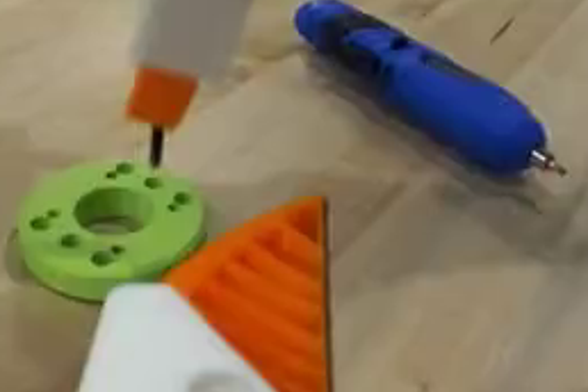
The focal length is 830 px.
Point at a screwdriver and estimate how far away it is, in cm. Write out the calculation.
Position in the image: (468, 115)
Endpoints: (412, 121), (453, 60)
Apparent span = √((453 - 412)² + (121 - 60)²) = 73 px
True span ≈ 4.5 cm
Distance from the camera = focal length · true span / apparent span = 830 · 4.5 / 73 = 51.2 cm
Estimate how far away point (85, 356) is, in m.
0.355
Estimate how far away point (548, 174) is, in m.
0.513
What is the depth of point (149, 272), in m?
0.375
